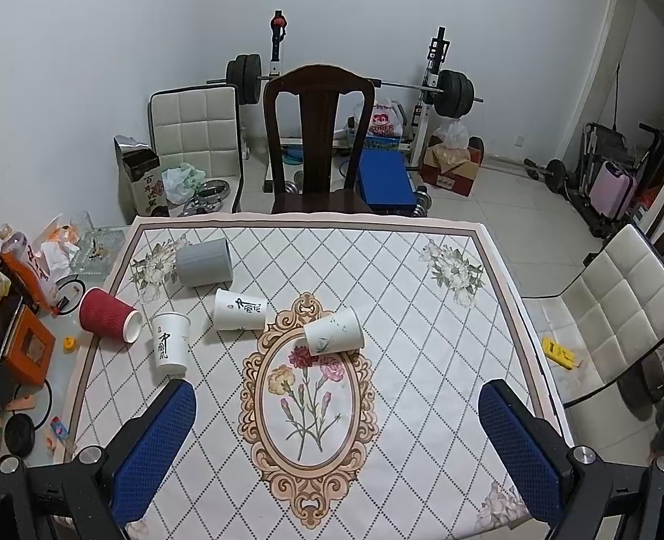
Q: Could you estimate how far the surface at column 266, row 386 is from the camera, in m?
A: 0.525 m
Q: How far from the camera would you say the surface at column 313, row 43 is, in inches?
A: 73.3 in
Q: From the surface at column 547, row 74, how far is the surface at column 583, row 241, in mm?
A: 1394 mm
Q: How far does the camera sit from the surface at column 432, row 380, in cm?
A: 54.9 cm
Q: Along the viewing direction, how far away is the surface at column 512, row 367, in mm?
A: 570 mm
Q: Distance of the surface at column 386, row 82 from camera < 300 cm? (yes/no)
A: yes
